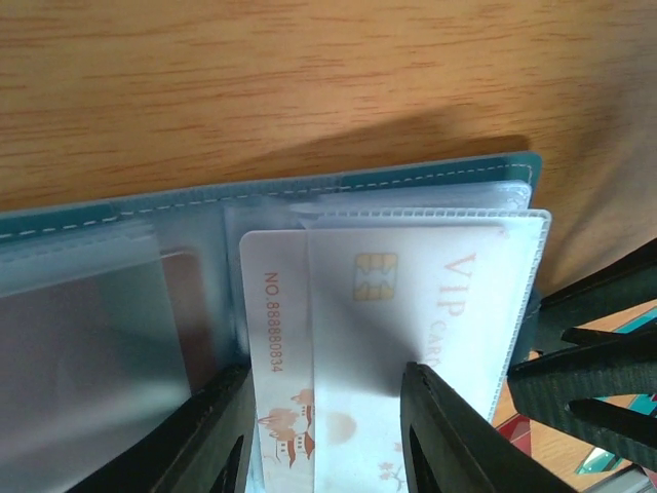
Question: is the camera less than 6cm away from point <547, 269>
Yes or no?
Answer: no

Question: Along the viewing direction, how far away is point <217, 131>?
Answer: about 7.4cm

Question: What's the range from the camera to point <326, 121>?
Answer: about 8.2cm

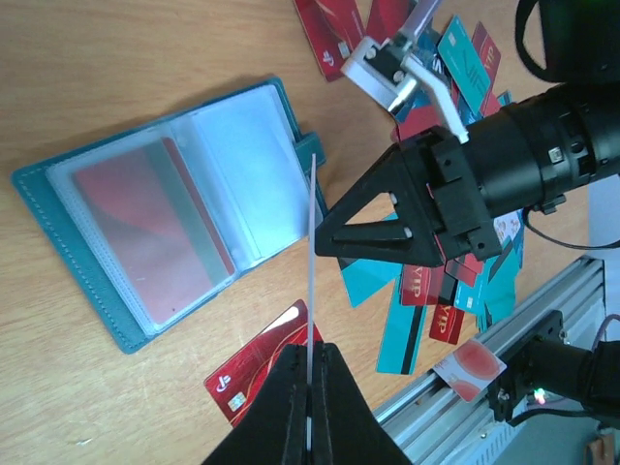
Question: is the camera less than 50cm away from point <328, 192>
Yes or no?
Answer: yes

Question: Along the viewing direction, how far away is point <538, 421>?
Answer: about 52.1cm

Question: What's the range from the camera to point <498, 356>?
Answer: about 44.6cm

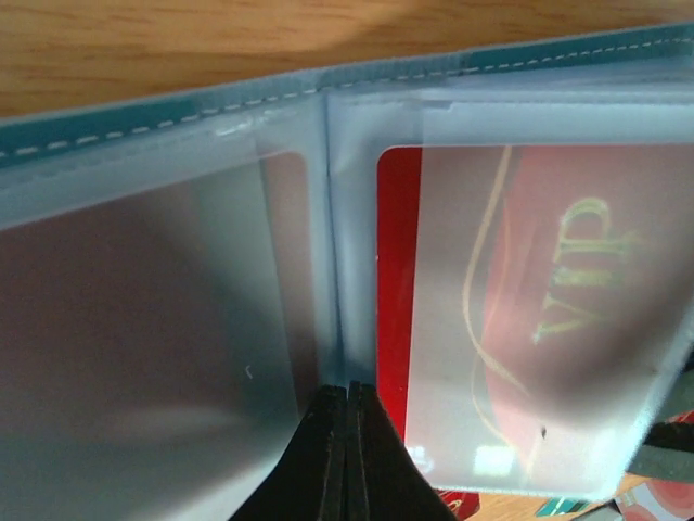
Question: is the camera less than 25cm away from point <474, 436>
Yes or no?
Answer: yes

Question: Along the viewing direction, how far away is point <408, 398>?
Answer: about 9.6cm

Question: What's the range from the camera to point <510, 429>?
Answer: about 10.0cm

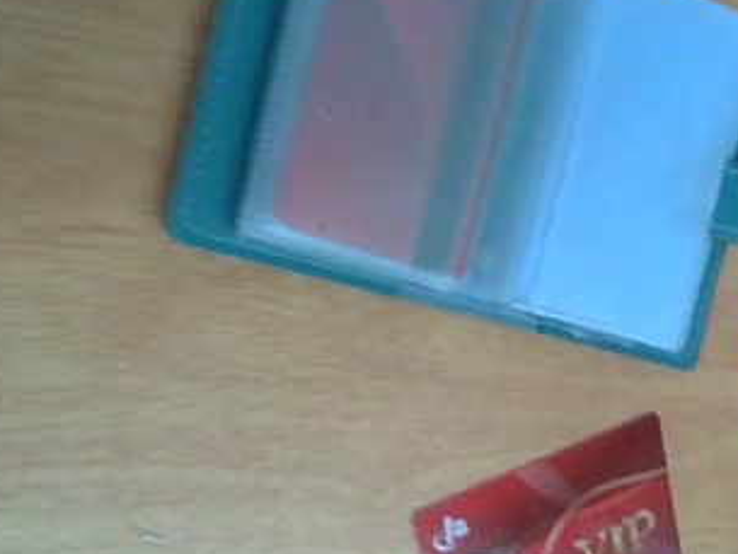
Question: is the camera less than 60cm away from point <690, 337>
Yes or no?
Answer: yes

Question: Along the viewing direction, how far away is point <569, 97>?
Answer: about 24.3cm

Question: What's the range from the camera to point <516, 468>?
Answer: about 25.9cm

